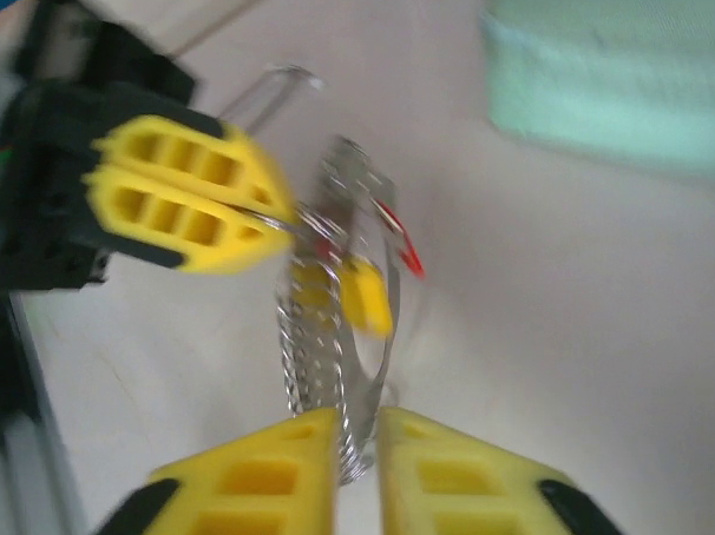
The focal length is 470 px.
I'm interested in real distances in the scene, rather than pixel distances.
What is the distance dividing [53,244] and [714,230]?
34.8 cm

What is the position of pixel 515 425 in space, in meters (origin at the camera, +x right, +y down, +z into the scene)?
(0.086, 0.087, 0.254)

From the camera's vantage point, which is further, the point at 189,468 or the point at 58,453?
the point at 58,453

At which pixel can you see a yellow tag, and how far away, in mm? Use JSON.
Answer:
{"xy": [365, 299], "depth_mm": 176}

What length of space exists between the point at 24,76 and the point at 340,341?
0.471 ft

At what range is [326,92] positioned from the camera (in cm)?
47.1

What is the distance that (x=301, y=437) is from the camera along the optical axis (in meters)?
0.078

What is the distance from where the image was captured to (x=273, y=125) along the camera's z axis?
46.6 centimetres

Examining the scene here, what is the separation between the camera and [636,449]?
23.3 cm

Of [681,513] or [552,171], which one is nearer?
[681,513]

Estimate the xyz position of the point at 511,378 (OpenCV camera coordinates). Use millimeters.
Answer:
(89, 64, 269)

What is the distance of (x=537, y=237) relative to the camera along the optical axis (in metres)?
0.314

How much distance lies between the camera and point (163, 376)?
338 millimetres

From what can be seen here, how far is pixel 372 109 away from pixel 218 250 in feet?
1.071

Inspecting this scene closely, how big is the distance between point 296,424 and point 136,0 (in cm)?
68.7

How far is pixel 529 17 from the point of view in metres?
0.301

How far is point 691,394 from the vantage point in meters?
0.239

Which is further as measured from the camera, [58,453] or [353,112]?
[353,112]
